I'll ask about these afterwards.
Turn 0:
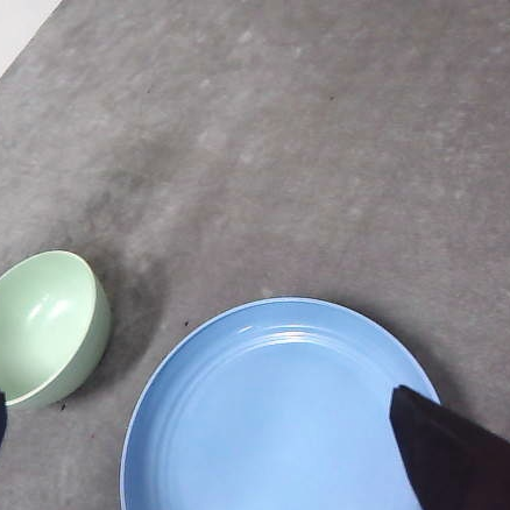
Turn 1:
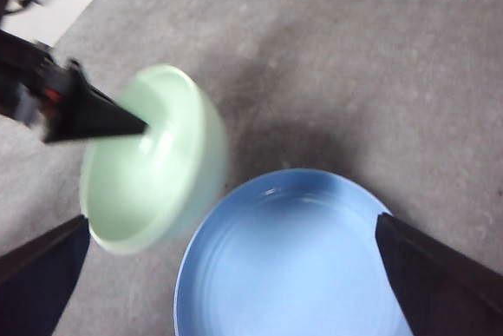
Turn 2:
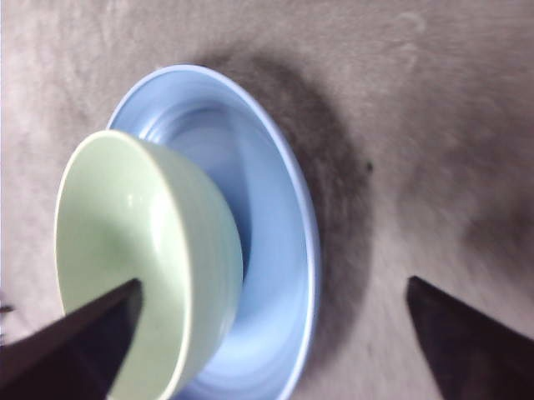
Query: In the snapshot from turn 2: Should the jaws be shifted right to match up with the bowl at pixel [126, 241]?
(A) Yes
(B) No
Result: (B) No
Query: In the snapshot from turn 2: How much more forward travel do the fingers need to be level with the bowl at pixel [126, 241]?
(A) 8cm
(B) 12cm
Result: (B) 12cm
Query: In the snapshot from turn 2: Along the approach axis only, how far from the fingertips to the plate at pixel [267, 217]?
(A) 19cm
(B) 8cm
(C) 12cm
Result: (B) 8cm
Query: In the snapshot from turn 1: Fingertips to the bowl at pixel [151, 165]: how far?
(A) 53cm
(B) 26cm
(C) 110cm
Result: (B) 26cm
